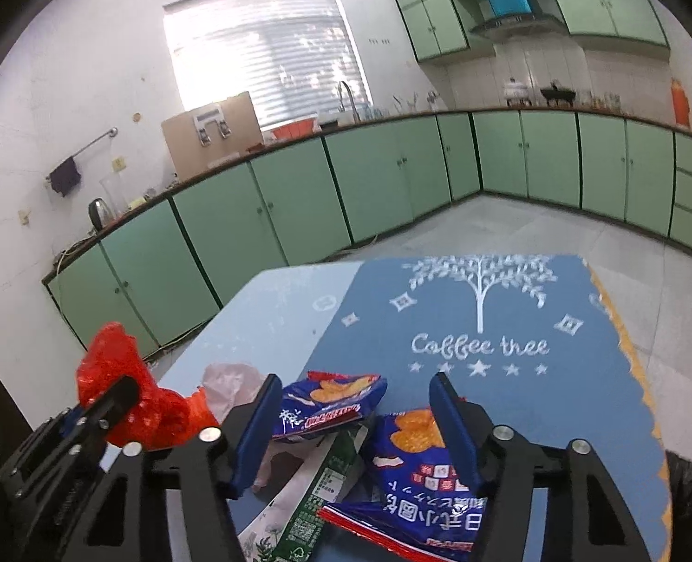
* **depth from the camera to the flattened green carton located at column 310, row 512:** 121 millimeters.
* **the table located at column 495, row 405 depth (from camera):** 180 millimeters.
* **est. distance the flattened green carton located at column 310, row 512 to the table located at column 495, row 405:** 153 millimeters.
